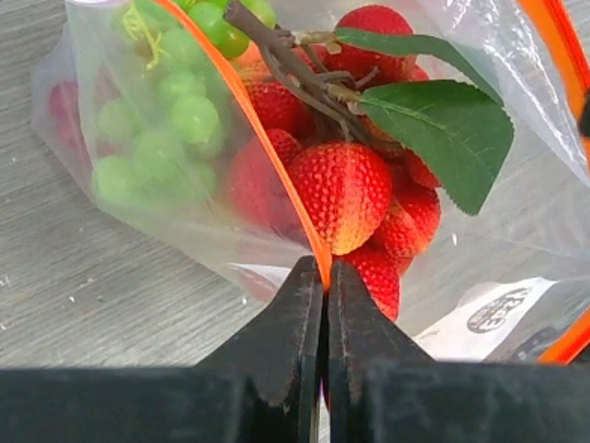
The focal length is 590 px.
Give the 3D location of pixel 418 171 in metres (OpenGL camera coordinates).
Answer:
(0.043, 0.017, -0.205)

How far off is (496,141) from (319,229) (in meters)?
0.069

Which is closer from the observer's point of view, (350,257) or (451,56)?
(451,56)

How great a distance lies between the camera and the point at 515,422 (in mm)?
32

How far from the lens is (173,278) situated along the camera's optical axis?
0.341 m

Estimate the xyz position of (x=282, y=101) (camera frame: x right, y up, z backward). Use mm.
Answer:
(-4, 42, -204)

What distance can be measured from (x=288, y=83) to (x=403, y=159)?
5.1cm

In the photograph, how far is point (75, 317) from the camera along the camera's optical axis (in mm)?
321

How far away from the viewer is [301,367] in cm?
8.3

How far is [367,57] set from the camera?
7.50 inches

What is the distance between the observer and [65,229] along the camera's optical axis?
12.62 inches

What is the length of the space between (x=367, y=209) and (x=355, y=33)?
55 millimetres

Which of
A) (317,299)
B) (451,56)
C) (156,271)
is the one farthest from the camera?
(156,271)

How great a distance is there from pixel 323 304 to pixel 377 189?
8.3 centimetres

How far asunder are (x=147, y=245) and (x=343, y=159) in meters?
0.183

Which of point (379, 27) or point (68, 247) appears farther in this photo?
point (68, 247)

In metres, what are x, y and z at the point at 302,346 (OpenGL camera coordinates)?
(0.001, -0.019, -0.091)

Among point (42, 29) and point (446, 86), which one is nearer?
point (446, 86)

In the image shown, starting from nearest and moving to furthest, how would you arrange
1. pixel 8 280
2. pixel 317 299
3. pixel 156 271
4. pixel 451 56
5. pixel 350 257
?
1. pixel 317 299
2. pixel 451 56
3. pixel 350 257
4. pixel 8 280
5. pixel 156 271

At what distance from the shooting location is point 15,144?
313mm

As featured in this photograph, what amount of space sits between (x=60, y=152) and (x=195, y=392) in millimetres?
314

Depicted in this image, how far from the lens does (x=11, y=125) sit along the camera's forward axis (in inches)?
12.31

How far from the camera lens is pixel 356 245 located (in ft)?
0.638
